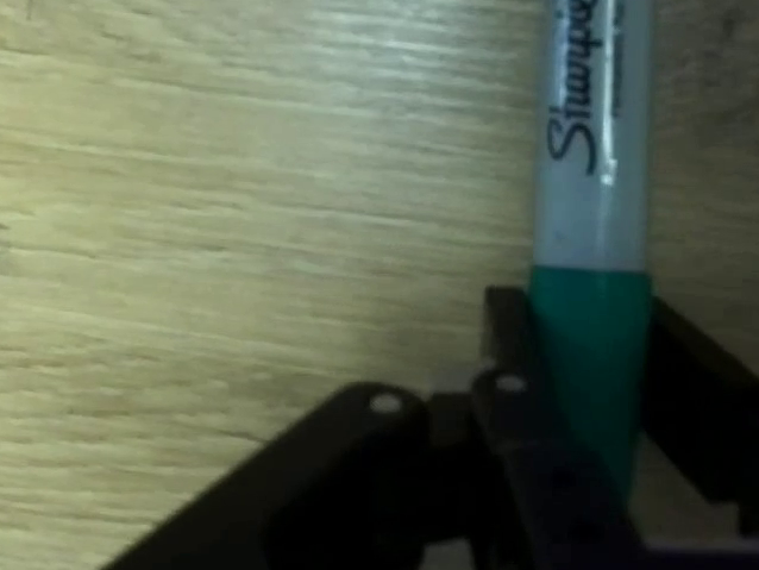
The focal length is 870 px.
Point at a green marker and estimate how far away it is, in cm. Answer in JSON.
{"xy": [593, 289], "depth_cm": 14.8}
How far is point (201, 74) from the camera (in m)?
0.18
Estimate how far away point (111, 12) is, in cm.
17.9
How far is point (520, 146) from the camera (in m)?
0.17
